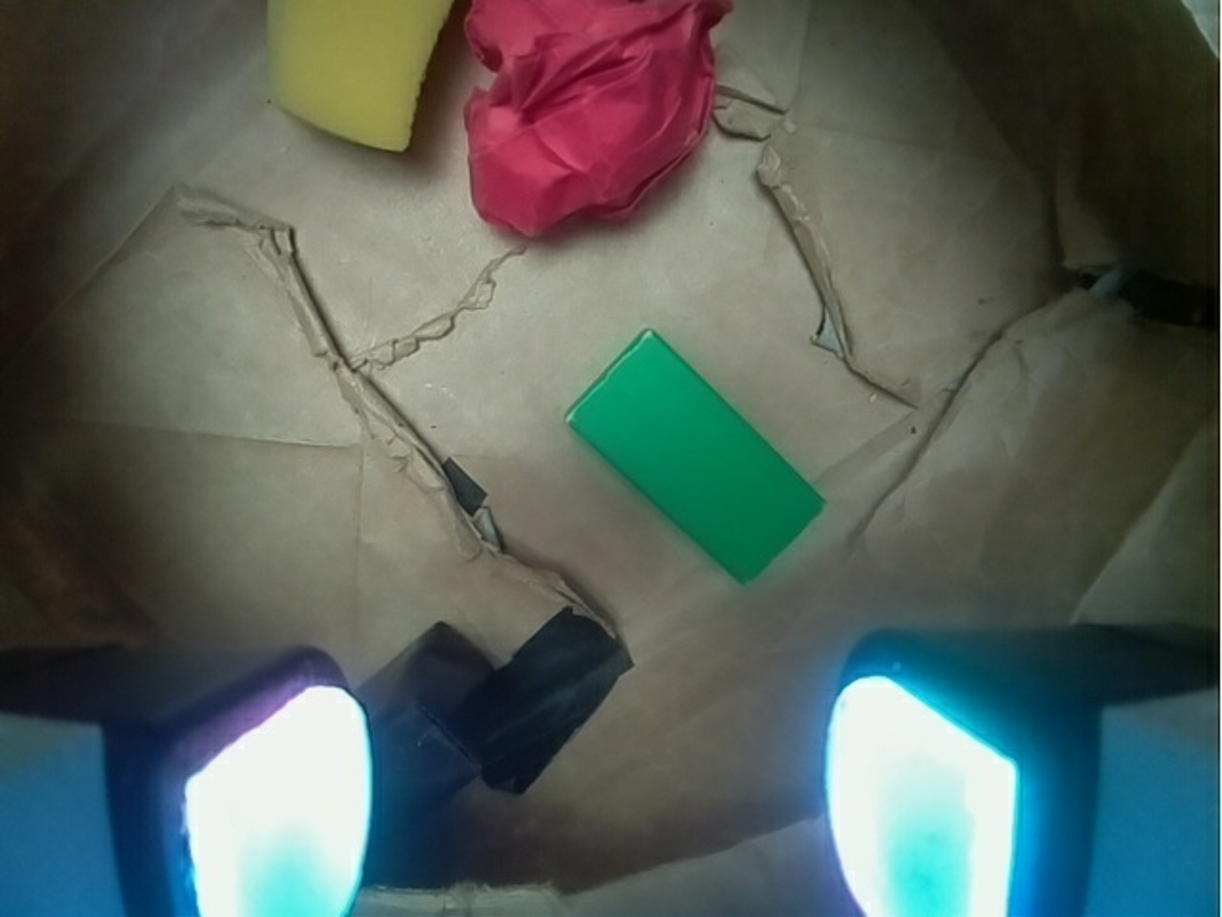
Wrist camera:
Q1. Is the green block at (695,455) too wide to fit between gripper fingers opened all the way to 1.6 centimetres? Reply YES or NO.
A1. YES

Q2. From the camera's view, to reach the box at (422,713), which way must the green block at (695,455) travel horizontally?
A2. left

Q3. In the picture, would the tape strip be moved right or left to get to the yellow sponge?
A3. left

Q4. For moving the box at (422,713) to the green block at (695,455), state the direction in the image: up or down.
A4. up

Q5. Against the yellow sponge, is the box at (422,713) down or up in the picture?
A5. down

Q6. Assuming the tape strip stays put, should the yellow sponge be carried down or up in the picture to reach it?
A6. down

